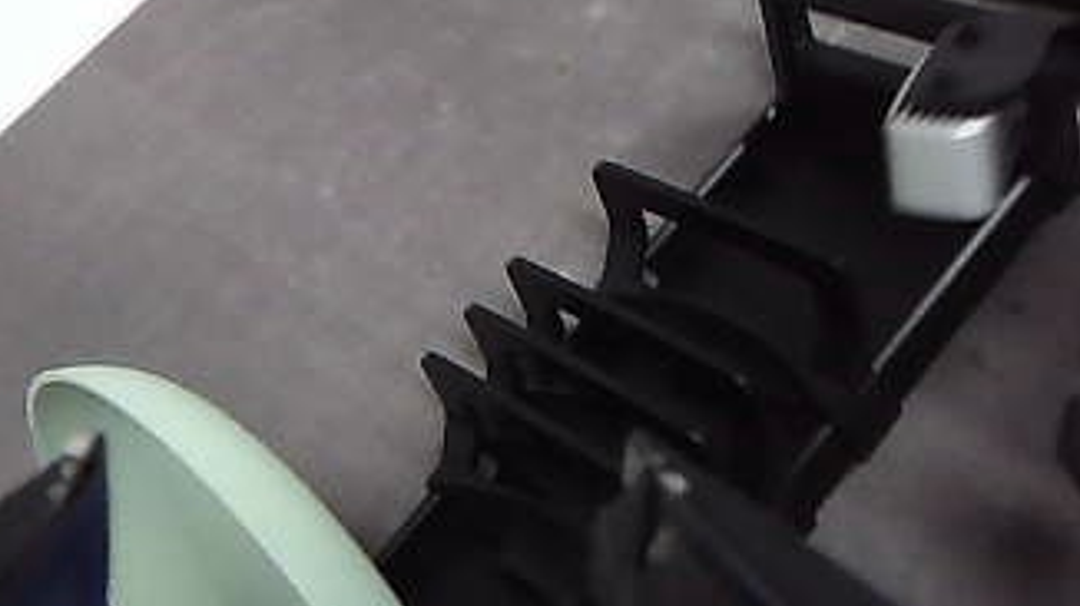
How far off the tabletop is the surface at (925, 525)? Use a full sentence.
The surface at (925, 525) is 0 millimetres above the tabletop.
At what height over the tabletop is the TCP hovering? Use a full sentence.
To bring its tips level with the tabletop, the hand must descend 360 millimetres.
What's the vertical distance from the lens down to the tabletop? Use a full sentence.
The camera is 461 millimetres above the tabletop.
